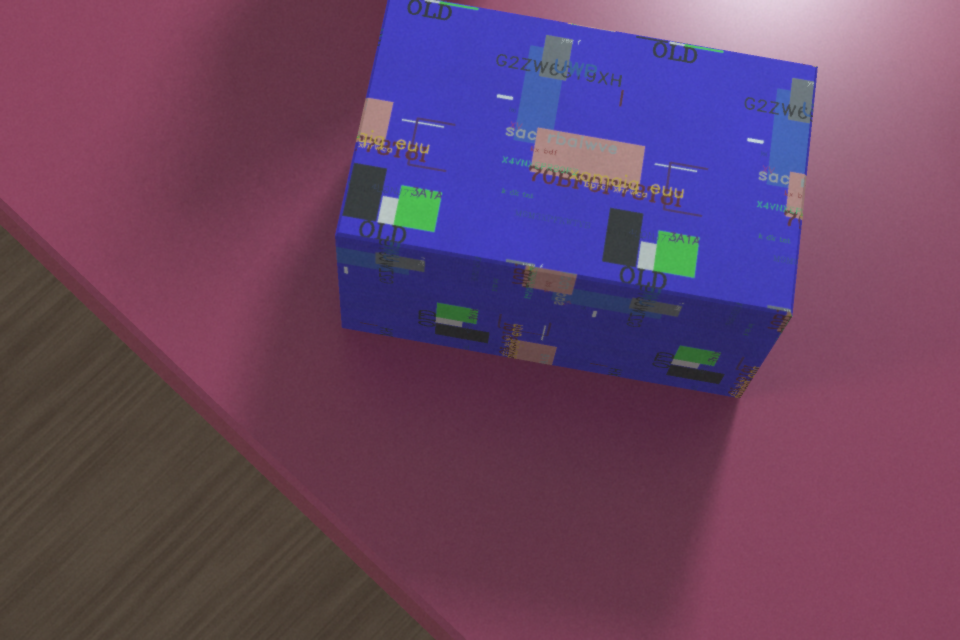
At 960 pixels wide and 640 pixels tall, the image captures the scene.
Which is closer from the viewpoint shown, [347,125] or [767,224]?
[767,224]

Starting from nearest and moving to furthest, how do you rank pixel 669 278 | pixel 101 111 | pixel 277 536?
pixel 669 278 < pixel 101 111 < pixel 277 536

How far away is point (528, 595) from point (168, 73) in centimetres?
20.1

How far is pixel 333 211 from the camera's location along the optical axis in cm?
49.5

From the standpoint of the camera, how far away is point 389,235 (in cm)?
41.8

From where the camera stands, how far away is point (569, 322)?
1.463ft

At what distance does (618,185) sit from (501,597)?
0.122m

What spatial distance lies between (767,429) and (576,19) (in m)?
0.150

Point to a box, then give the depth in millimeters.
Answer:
(575, 196), 425 millimeters

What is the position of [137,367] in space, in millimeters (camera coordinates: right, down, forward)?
(-300, 42, 1397)

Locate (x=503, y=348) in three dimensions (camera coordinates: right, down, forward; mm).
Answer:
(7, 8, 473)

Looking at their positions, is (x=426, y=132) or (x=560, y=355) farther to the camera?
(x=560, y=355)

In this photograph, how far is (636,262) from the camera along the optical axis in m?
0.419

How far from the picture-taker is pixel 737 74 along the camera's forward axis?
442mm

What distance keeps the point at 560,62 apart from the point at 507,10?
91 mm

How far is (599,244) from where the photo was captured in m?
0.420

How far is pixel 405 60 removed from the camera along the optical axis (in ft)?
1.435

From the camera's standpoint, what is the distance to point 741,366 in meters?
0.455
